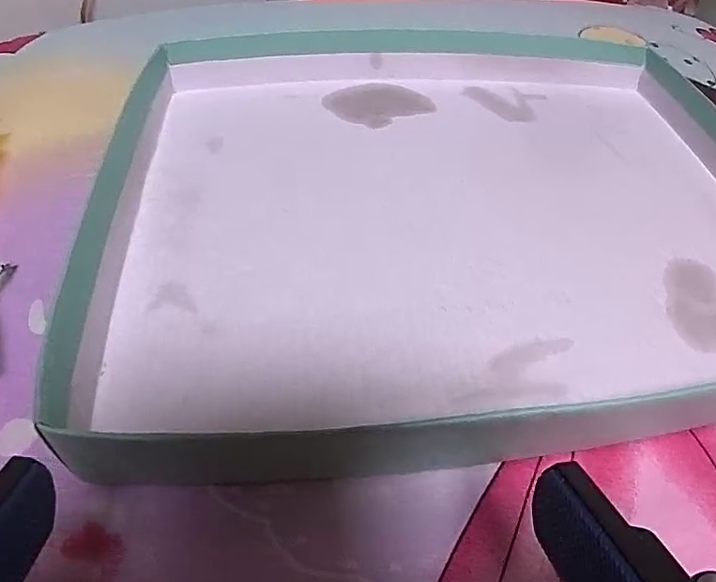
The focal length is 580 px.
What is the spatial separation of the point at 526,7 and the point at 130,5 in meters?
0.323

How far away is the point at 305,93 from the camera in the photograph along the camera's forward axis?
0.290 metres

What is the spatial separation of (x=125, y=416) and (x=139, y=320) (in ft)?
0.122

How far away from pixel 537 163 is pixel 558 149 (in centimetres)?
2.0

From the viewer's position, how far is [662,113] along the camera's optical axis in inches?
11.75

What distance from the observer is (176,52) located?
0.912ft

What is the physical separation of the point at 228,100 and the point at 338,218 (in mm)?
111

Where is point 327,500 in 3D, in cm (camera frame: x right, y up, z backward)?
(-0.7, -5.6, -14.8)

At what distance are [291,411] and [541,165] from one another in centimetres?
16.5

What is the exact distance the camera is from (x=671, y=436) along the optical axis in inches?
6.33

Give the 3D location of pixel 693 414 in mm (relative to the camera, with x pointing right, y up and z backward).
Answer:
(103, -37, -152)

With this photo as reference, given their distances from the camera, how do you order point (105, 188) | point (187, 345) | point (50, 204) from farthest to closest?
point (50, 204), point (105, 188), point (187, 345)

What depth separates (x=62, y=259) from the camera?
20.4 cm

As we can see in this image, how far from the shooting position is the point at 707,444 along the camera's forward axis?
0.158 m

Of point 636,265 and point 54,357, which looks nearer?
point 54,357

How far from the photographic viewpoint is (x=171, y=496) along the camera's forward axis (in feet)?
0.477

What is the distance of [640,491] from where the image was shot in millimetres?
150

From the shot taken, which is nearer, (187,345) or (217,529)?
(217,529)

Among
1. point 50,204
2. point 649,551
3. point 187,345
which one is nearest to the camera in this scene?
point 649,551

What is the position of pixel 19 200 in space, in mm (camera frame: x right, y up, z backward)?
(-153, 42, -228)

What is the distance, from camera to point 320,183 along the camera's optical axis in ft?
0.779

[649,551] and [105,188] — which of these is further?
[105,188]
